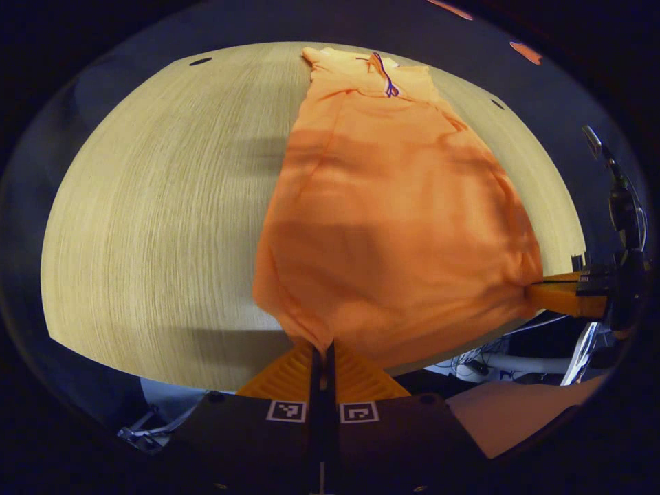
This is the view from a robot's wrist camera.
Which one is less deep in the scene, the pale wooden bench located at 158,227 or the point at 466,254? The pale wooden bench located at 158,227.
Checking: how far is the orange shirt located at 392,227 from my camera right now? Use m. 0.164 meters.
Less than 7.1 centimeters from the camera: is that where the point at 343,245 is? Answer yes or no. No.
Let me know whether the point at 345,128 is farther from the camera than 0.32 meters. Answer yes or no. No.
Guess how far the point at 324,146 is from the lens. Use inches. 6.9 inches.
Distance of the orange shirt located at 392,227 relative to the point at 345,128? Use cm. 12.1 centimeters.
